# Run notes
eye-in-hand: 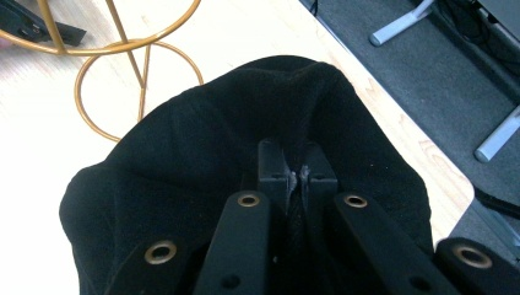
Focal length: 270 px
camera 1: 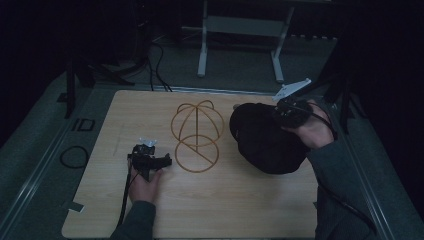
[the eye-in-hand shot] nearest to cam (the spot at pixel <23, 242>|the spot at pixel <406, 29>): The spot at pixel <23, 242>.
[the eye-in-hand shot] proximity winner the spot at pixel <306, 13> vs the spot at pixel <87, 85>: The spot at pixel <87, 85>.
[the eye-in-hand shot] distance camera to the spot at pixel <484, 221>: 1.142m.
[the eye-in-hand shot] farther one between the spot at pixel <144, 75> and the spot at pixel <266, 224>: The spot at pixel <144, 75>.
